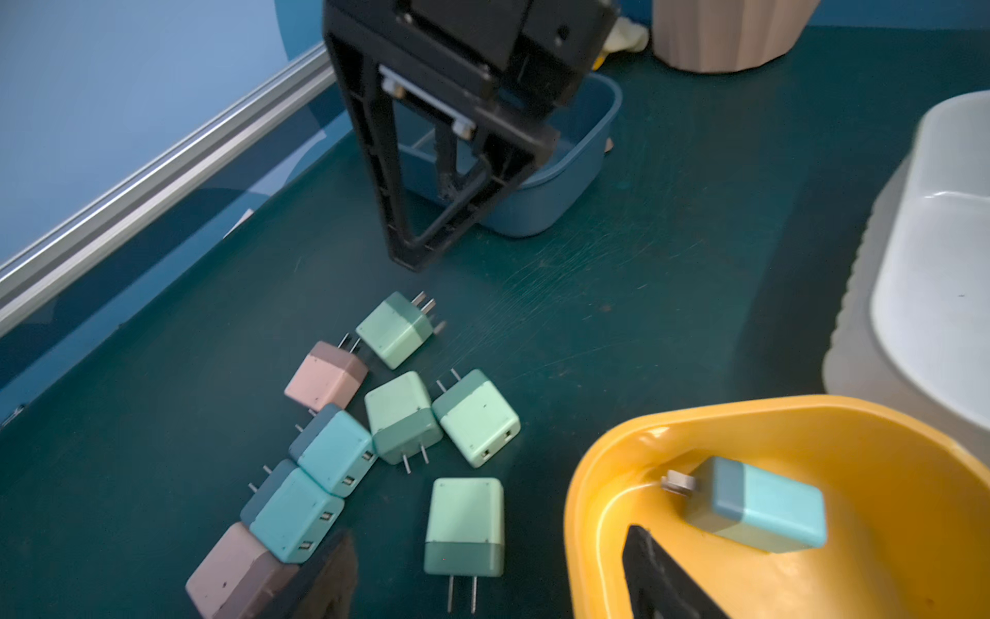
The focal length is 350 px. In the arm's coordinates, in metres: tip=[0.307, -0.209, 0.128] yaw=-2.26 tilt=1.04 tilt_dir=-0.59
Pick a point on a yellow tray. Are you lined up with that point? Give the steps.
Yellow tray: at (857, 445)
Where the gripper would land if it went straight down: (527, 546)
Gap right in the image ~ 0.152 m
Gap up in the image ~ 0.033 m
Image right, in the arm's axes = (cos(yaw), sin(yaw)) = (cos(-2.26), sin(-2.26)) = (-0.636, -0.772)
Image up, in the arm's axes = (-sin(yaw), cos(yaw)) = (0.772, -0.636)
Move = gap right * image right + gap up * image up = 0.152 * (-0.636, -0.772) + 0.033 * (0.772, -0.636) = (-0.071, -0.138) m
New position = tip + move = (0.307, -0.209) + (-0.071, -0.138) = (0.236, -0.347) m
Length of the move = sqrt((-0.071)**2 + (-0.138)**2) = 0.155 m
Lined up (within 0.02 m)? 0.155 >= 0.02, so no
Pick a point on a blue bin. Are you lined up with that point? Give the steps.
Blue bin: at (541, 205)
Where the gripper would land if it went straight down: (527, 546)
Gap right in the image ~ 0.028 m
Gap up in the image ~ 0.221 m
Image right, in the arm's axes = (cos(yaw), sin(yaw)) = (cos(-2.26), sin(-2.26)) = (-0.636, -0.772)
Image up, in the arm's axes = (-sin(yaw), cos(yaw)) = (0.772, -0.636)
Move = gap right * image right + gap up * image up = 0.028 * (-0.636, -0.772) + 0.221 * (0.772, -0.636) = (0.153, -0.162) m
New position = tip + move = (0.307, -0.209) + (0.153, -0.162) = (0.460, -0.371) m
Length of the move = sqrt(0.153**2 + (-0.162)**2) = 0.223 m
Lined up (within 0.02 m)? 0.223 >= 0.02, so no
